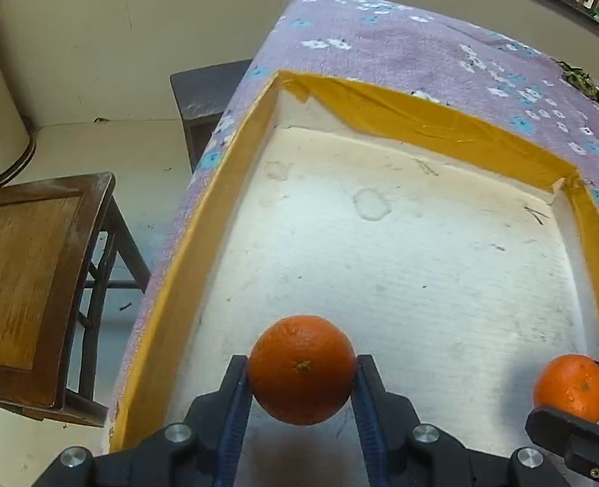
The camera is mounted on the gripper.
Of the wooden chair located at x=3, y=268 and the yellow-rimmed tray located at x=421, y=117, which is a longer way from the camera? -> wooden chair
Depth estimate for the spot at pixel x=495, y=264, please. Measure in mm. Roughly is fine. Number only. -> 187
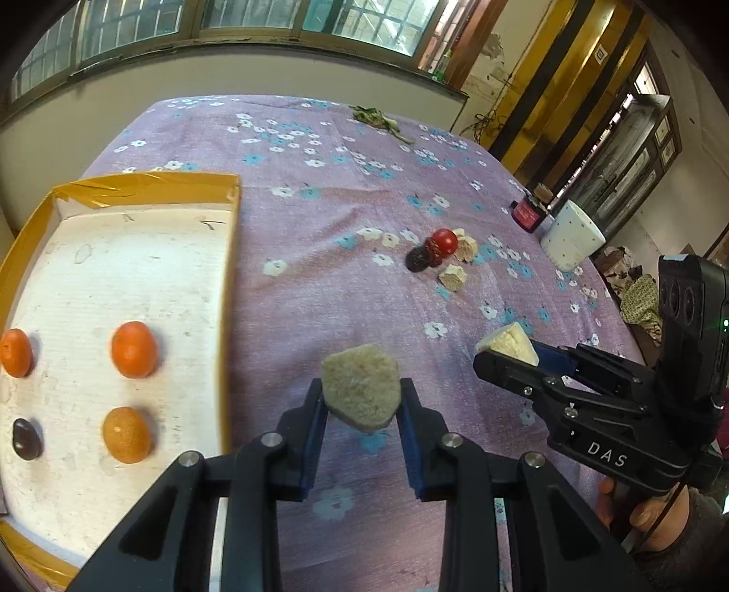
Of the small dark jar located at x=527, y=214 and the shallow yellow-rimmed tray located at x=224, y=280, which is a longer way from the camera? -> small dark jar
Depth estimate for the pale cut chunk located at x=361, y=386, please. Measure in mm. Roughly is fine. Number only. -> 99
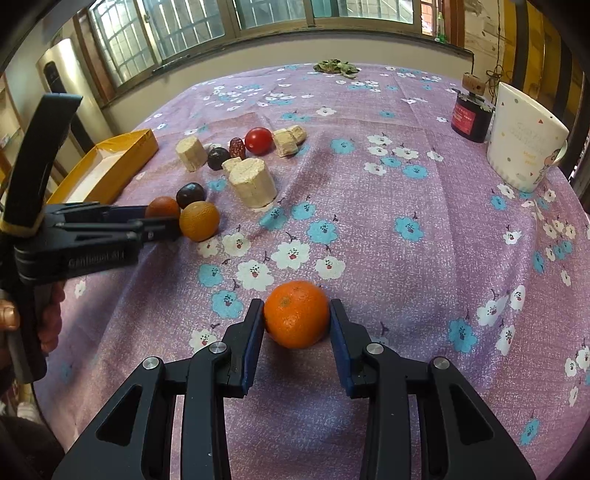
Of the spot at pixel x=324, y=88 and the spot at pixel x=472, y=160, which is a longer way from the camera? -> spot at pixel x=324, y=88
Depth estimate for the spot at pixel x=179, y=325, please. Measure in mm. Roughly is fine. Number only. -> 133
